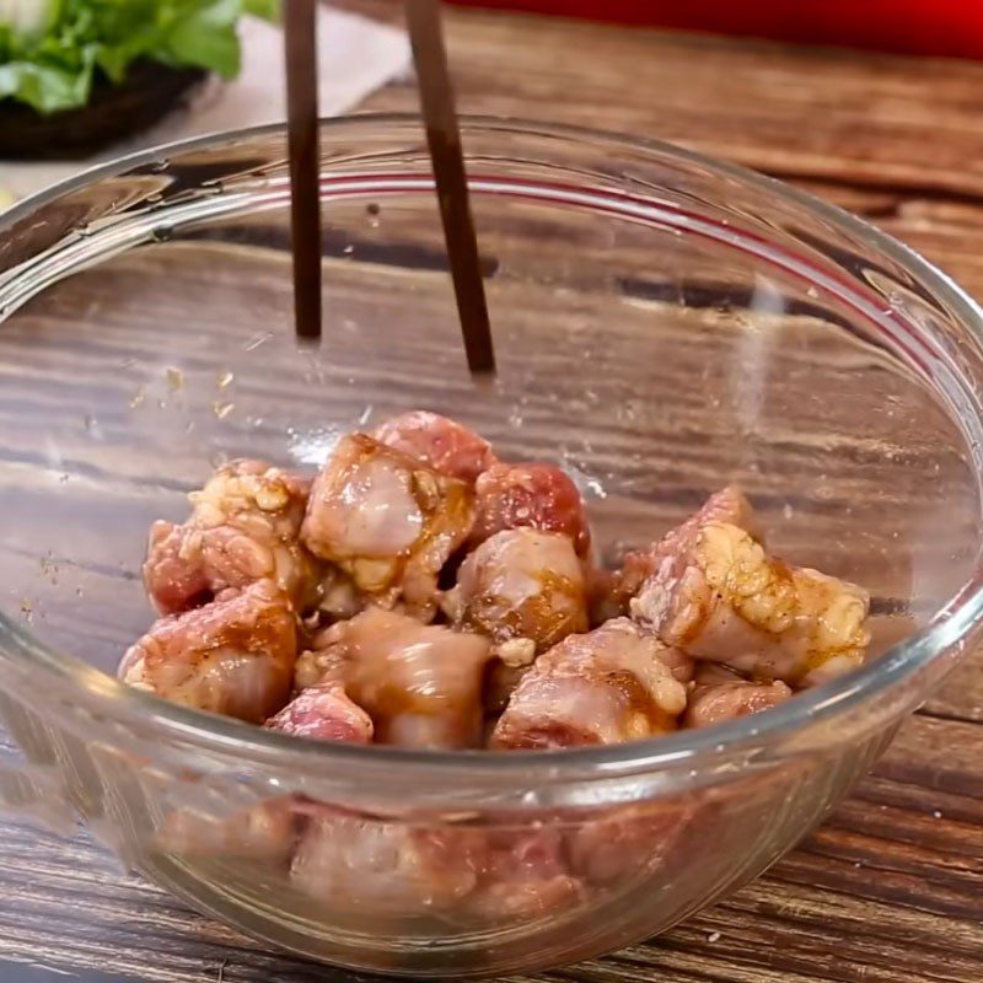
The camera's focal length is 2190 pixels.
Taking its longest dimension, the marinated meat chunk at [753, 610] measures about 4.7cm.
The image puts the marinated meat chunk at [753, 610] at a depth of 45.1cm.
